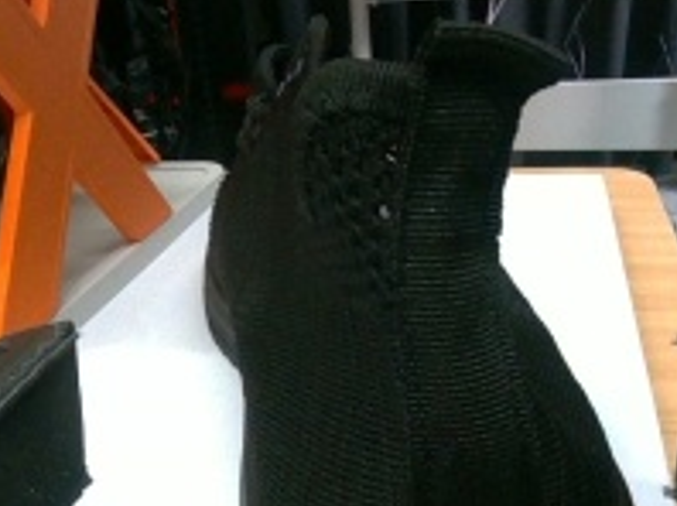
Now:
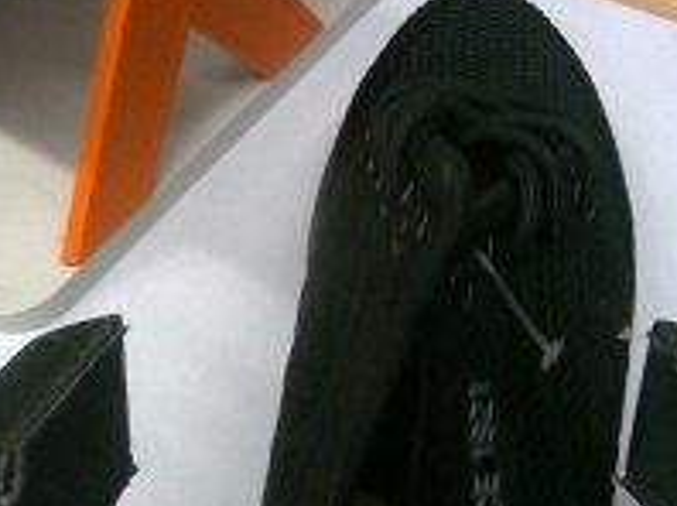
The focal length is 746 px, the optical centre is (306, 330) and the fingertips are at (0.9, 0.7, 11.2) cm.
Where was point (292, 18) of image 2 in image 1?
[149, 193]
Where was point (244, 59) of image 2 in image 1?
[117, 221]
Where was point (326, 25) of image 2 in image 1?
[175, 212]
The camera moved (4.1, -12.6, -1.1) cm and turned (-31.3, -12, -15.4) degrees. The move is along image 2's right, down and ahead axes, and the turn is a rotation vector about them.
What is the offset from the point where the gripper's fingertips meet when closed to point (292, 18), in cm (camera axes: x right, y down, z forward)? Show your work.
In image 1: (149, 193)
Lens distortion: small
Without the rotation = (149, 193) rotated by (31.3, 12, 15.4) degrees = (407, -352)
Shift in y = -352 - 18 = -370 px
Pixels from centre = -352 - 330 = -682 px
Depth = (focal length * move down - pixels from centre * move ahead) / shift = (746 * (-12.6) - (-682) * (-1.1)) / (-370) = (-9399.6 - 750.2) / (-370) = -10149.8 / (-370) = 27.4 cm
Right of the camera = (x - centre x) * depth / focal length = (292 - 306) * 27.4 / 746 = -0.5 cm
Down from the camera = (y - centre y) * depth / focal length = (18 - 330) * 27.4 / 746 = -11.5 cm
Offset = (right, down, depth) - fingertips = (-0.5, -11.5, 27.4) - (0.9, 0.7, 11.2) = (-1.4, -12.2, 16.2) cm
Between the fingers? no
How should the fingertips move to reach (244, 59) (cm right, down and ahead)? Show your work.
In image 1: (117, 221)
Lens distortion: small
Without the rotation = (117, 221) rotated by (31.3, 12, 15.4) degrees = (359, -314)
Shift in y = -314 - 59 = -373 px
Pixels from centre = -314 - 330 = -644 px
Depth = (focal length * move down - pixels from centre * move ahead) / shift = (746 * (-12.6) - (-644) * (-1.1)) / (-373) = (-9399.6 - 708.4) / (-373) = -10108 / (-373) = 27.1 cm
Right of the camera = (x - centre x) * depth / focal length = (244 - 306) * 27.1 / 746 = -2.3 cm
Down from the camera = (y - centre y) * depth / focal length = (59 - 330) * 27.1 / 746 = -9.8 cm
Offset = (right, down, depth) - fingertips = (-2.3, -9.8, 27.1) - (0.9, 0.7, 11.2) = (-3.2, -10.5, 15.9) cm
Between the fingers? no
